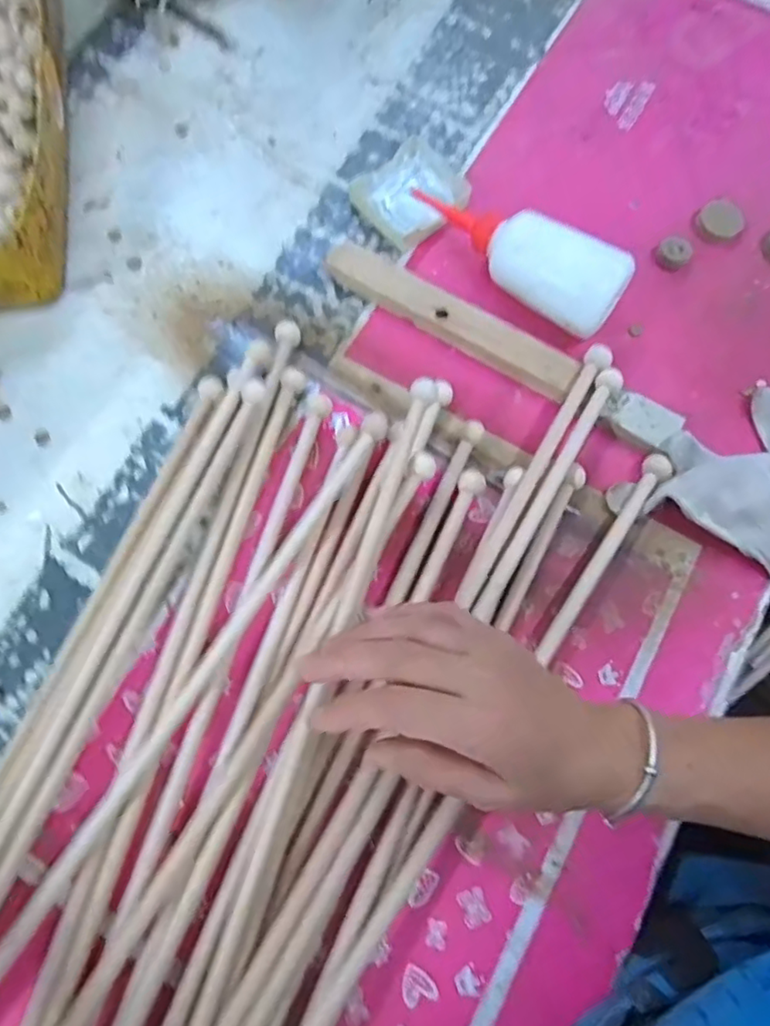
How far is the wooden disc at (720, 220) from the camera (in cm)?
49.5
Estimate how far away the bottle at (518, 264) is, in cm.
46.0
